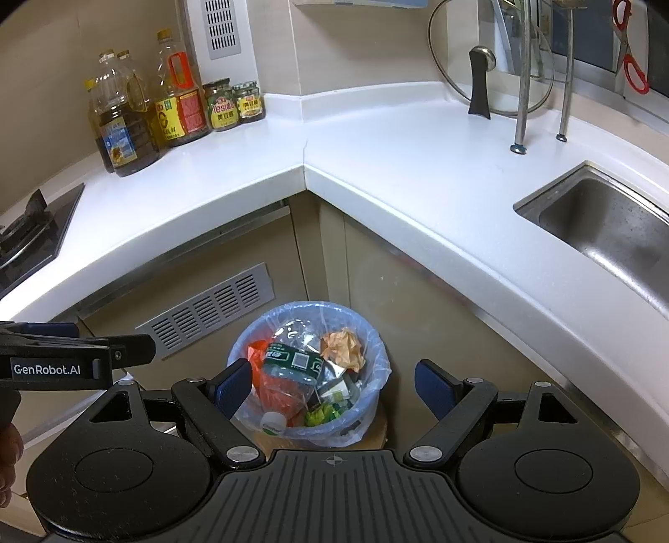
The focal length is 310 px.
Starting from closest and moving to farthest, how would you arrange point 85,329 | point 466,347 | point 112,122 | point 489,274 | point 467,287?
point 489,274, point 467,287, point 466,347, point 85,329, point 112,122

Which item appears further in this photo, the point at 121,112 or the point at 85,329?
the point at 121,112

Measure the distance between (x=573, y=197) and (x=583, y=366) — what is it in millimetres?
329

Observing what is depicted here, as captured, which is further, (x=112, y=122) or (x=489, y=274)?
(x=112, y=122)

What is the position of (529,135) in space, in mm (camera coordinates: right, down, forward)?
(407, -313, 491)

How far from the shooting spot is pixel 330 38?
1.579 feet

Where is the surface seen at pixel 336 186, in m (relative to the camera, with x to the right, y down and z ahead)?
(0.007, -0.117, 0.351)

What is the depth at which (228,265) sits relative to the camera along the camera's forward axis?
0.441m

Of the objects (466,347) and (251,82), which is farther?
(251,82)

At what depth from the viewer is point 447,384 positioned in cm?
9.7

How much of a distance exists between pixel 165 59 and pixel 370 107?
0.474 m

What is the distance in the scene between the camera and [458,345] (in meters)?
0.309

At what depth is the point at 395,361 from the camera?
457 mm

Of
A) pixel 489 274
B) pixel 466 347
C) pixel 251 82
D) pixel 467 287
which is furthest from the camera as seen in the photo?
pixel 251 82

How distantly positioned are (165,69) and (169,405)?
2.362 ft

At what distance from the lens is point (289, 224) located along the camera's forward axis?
46.2 cm

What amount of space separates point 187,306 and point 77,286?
174 millimetres

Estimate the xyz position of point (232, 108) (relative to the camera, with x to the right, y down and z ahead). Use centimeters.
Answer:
(-22.2, -41.0, 60.8)

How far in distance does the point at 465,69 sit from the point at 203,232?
30.51 inches

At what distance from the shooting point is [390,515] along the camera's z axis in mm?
41

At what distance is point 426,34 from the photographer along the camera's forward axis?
57.0 centimetres

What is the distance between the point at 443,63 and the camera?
64.1 centimetres

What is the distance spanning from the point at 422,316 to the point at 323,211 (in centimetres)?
21.5
